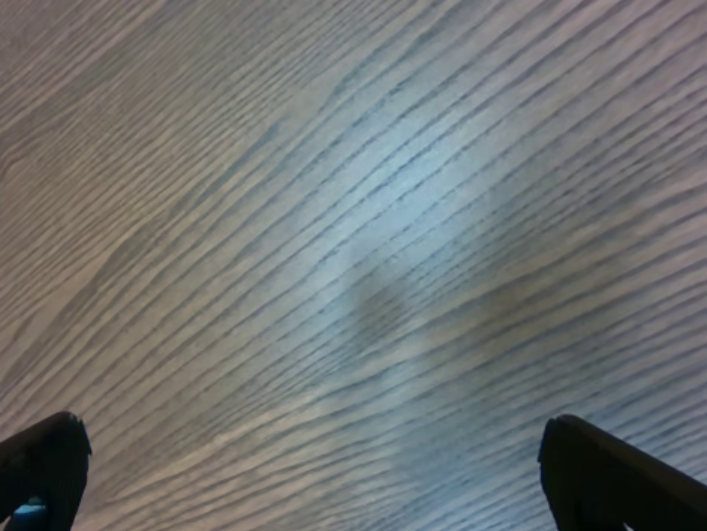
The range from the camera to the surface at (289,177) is 24.2 cm.
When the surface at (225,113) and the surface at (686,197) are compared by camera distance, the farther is the surface at (225,113).
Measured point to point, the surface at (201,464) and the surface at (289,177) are 16.4 cm apart.
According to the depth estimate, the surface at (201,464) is 26.4 cm from the camera.
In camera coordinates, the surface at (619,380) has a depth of 21.9 cm.
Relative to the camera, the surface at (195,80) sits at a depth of 24.8 cm.
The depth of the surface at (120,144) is 26.0 cm.
